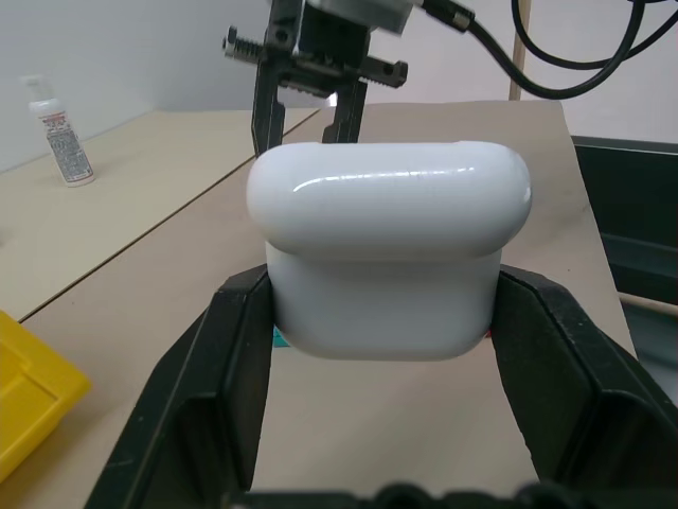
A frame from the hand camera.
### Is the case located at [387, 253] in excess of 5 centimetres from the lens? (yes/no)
Yes.

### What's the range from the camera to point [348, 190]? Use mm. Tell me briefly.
Measured from the camera, point [348, 190] is 72 millimetres away.

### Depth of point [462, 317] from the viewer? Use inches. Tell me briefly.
From the lens, point [462, 317] is about 3.4 inches away.

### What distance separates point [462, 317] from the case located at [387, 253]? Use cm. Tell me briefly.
Going straight from point [462, 317] to the case located at [387, 253] covers 2.4 centimetres.

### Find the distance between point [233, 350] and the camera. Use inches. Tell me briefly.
The camera is separated from point [233, 350] by 2.6 inches.

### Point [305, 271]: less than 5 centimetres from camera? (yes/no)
No.

